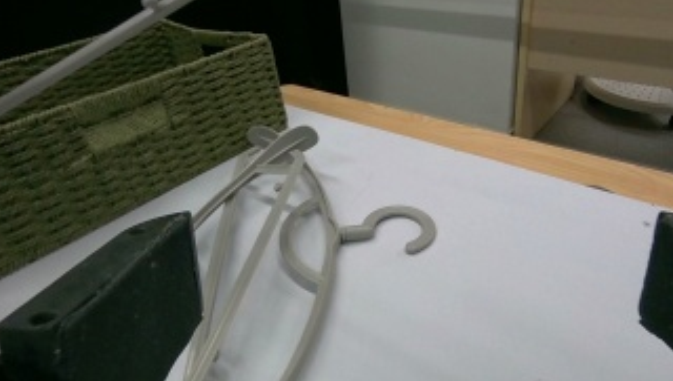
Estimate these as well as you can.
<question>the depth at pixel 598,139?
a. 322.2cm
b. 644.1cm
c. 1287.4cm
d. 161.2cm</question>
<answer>d</answer>
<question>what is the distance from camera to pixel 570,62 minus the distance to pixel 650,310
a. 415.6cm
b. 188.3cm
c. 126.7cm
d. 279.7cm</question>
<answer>c</answer>
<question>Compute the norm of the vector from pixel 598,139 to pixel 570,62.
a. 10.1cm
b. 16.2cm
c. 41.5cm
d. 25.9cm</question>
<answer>c</answer>
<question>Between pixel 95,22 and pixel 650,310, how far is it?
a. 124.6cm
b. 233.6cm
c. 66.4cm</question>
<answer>a</answer>
